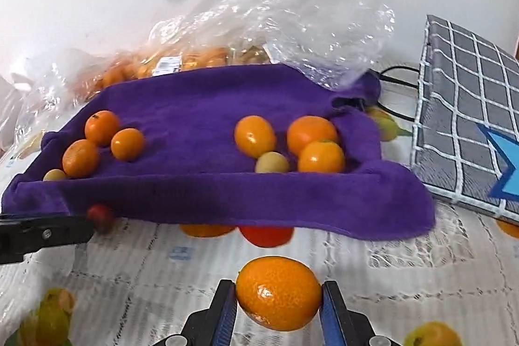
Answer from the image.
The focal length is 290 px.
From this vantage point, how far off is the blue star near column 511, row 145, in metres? 0.208 m
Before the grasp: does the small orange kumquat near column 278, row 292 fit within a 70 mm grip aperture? yes
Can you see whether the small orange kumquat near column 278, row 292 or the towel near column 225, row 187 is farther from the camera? the towel
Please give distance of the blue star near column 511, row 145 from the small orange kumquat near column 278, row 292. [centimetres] 27.3 cm
